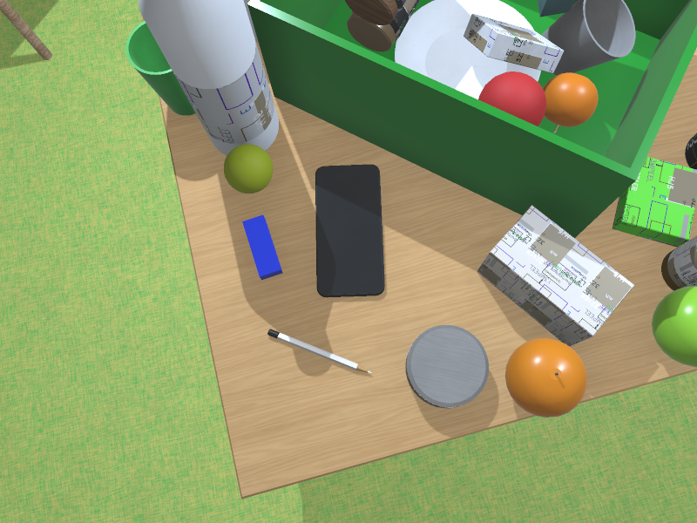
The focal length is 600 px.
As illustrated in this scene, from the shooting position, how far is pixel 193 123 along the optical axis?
748mm

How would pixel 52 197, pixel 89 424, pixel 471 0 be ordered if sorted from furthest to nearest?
pixel 52 197, pixel 89 424, pixel 471 0

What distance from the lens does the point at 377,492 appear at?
4.392ft

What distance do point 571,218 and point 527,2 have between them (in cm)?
31.5

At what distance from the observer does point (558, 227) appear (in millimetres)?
612

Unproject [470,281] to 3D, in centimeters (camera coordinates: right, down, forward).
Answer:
(13.8, 2.3, 68.1)

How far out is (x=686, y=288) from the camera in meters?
0.618

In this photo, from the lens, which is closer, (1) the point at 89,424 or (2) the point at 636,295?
(2) the point at 636,295

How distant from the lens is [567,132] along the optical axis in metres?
0.723

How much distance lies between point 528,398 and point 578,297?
11.1cm

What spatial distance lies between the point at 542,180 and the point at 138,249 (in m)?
1.161

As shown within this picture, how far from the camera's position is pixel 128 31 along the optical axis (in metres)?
1.688

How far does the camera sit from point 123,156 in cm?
158.4

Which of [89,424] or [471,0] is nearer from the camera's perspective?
[471,0]

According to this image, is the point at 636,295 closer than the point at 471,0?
Yes

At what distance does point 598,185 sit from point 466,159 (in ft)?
0.465

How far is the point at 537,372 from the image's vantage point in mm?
582

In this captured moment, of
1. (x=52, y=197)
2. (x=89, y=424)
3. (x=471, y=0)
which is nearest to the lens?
(x=471, y=0)

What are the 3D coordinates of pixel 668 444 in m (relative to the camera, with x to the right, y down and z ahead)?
(0.715, 0.410, 1.343)

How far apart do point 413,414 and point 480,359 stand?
94 mm

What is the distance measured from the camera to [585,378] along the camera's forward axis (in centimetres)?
59.2

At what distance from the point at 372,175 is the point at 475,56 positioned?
0.206 m

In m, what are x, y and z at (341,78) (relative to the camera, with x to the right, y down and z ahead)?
(-0.007, -0.190, 0.627)
